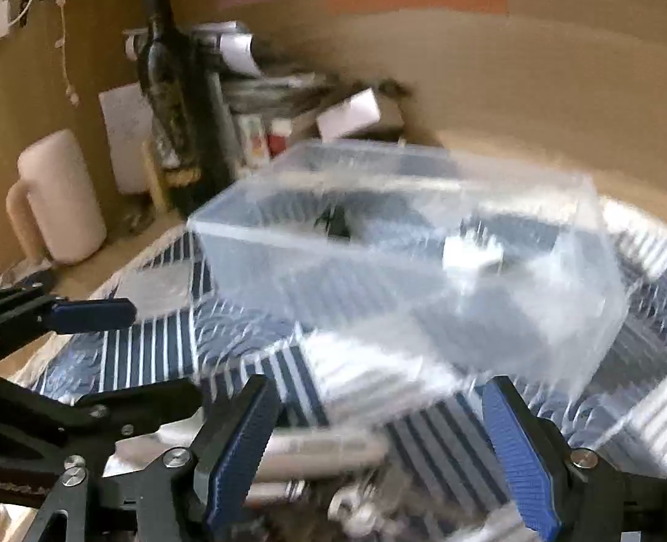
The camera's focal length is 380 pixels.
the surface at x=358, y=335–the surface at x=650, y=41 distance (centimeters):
38.6
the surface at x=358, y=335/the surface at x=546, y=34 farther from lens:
surface at x=546, y=34
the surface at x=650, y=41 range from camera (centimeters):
21.3
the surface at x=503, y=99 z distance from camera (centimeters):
34.2
